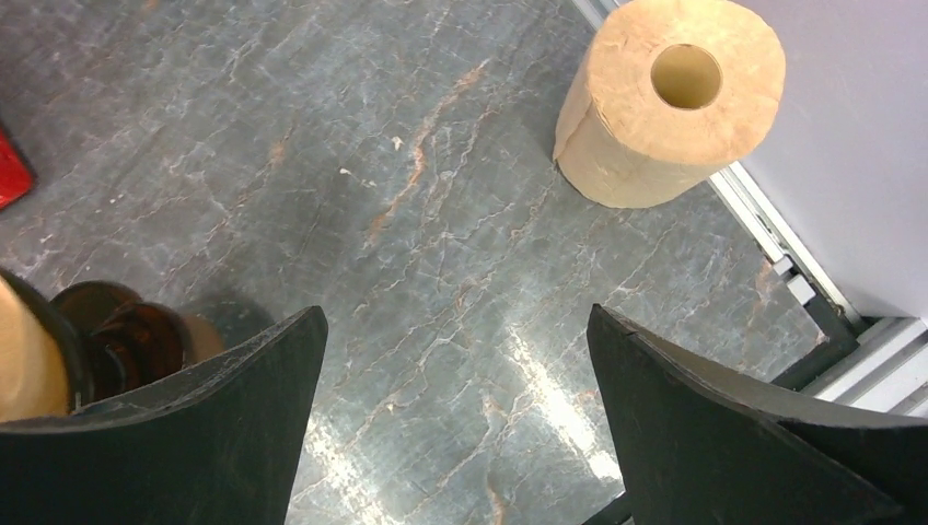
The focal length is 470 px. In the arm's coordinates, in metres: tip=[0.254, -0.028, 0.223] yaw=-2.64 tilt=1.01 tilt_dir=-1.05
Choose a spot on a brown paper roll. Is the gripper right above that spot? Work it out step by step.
Brown paper roll: pixel (668, 112)
Spot straight below the gripper: (465, 321)
Offset right in the picture: about 0.118 m
Offset up in the picture: about 0.117 m
Picture right, in the arm's axes = (cos(yaw), sin(yaw)) = (cos(-2.64), sin(-2.64)) = (-0.877, -0.481)
Picture up, in the arm's axes = (-sin(yaw), cos(yaw)) = (0.481, -0.877)
Move = offset right * picture right + offset up * picture up = 0.118 * (-0.877, -0.481) + 0.117 * (0.481, -0.877) = (-0.047, -0.159) m
New position = tip + move = (0.254, -0.028) + (-0.047, -0.159) = (0.207, -0.187) m
Length of the move = sqrt((-0.047)^2 + (-0.159)^2) = 0.166 m
Lined up (within 0.02 m)? 0.166 >= 0.02, so no
